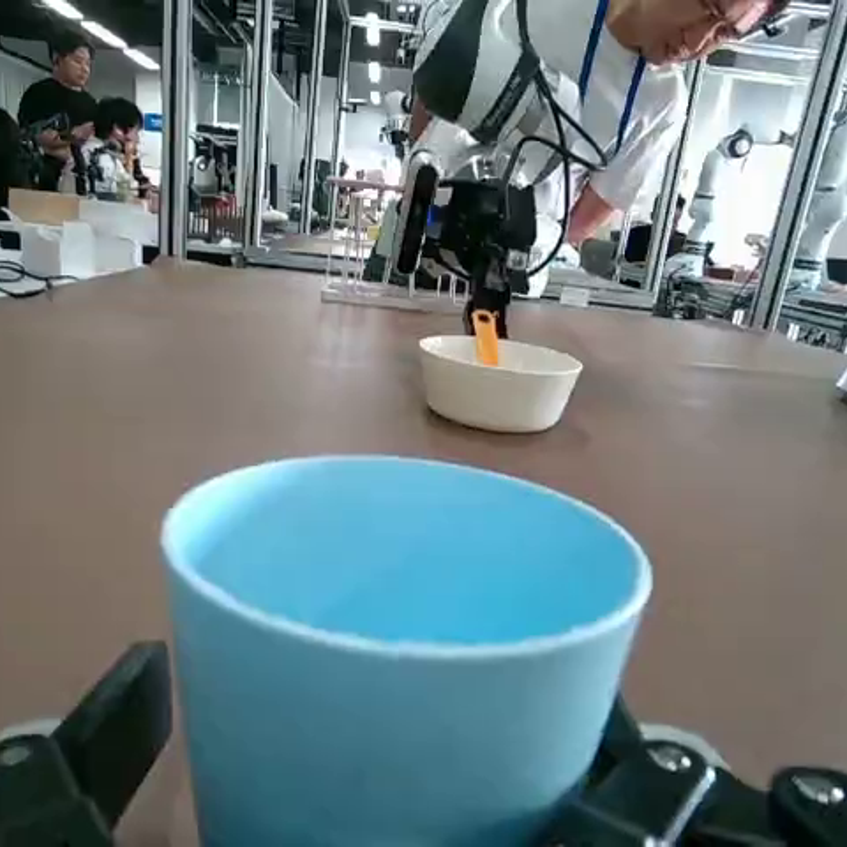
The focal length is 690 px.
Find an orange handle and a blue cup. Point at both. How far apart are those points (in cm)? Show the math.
Orange handle: pixel (482, 318), depth ~ 56.5 cm
Blue cup: pixel (404, 630), depth ~ 14.1 cm
Gap across the image ~ 15.1 cm
Depth gap = 56.5 - 14.1 = 42.4 cm
Total distance = sqrt(gap across the image**2 + depth gap**2) = sqrt(15.1**2 + 42.4**2) = 45.0 cm
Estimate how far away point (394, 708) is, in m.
0.08
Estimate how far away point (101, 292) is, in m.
0.87
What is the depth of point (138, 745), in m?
0.13
